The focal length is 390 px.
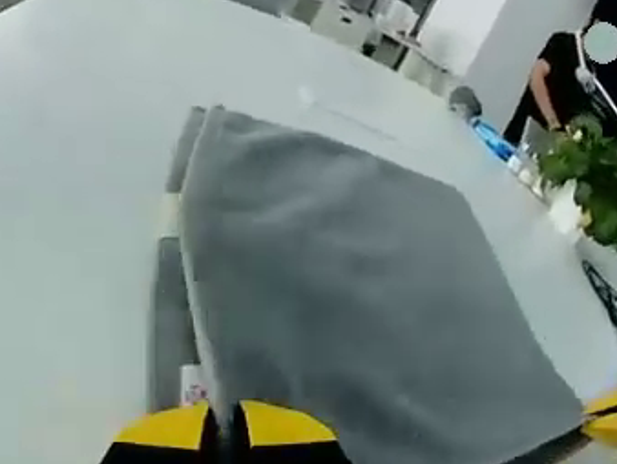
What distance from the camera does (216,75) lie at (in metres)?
0.447

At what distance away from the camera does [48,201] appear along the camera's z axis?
0.193 meters

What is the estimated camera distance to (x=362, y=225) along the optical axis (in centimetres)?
32.2

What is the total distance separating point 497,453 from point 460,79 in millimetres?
3455

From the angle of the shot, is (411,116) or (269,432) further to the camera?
(411,116)

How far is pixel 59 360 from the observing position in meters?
0.139

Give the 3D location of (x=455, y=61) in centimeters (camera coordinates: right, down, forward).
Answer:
(142.6, -154.5, 316.9)

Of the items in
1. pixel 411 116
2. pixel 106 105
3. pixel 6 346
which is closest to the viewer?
pixel 6 346

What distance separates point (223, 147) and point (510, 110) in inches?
149.62

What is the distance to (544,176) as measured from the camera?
0.802 meters

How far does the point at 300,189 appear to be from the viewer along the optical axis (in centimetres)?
31.5

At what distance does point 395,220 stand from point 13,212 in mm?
308

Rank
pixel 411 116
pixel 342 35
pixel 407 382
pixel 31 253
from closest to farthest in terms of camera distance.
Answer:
pixel 31 253
pixel 407 382
pixel 411 116
pixel 342 35

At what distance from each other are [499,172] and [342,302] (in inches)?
30.55

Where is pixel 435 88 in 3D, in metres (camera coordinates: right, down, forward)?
(1.215, -1.293, 3.275)

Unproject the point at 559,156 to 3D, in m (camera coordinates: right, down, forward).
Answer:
(0.632, -0.178, 0.797)

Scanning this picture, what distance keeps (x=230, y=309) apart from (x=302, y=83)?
0.464 metres

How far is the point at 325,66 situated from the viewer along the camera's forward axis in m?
0.737

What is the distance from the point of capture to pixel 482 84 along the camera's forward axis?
3118 millimetres

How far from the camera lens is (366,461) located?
6.39 inches

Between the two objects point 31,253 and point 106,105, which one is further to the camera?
point 106,105

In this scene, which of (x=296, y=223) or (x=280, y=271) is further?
(x=296, y=223)

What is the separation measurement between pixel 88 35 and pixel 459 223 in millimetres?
510
